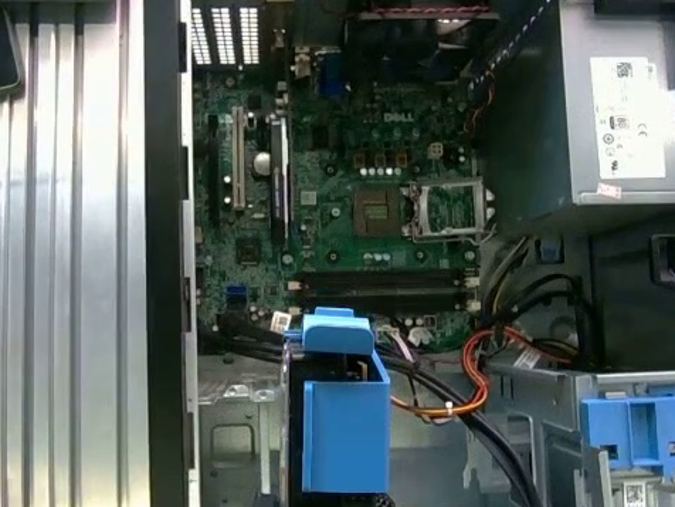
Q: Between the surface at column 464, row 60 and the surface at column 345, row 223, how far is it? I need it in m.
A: 0.155 m.
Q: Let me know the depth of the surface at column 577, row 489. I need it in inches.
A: 13.0 in.
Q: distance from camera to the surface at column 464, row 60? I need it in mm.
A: 429 mm.
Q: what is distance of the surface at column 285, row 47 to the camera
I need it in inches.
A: 17.8 in.
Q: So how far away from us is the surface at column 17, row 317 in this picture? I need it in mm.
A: 454 mm.
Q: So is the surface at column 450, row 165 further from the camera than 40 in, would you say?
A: No.
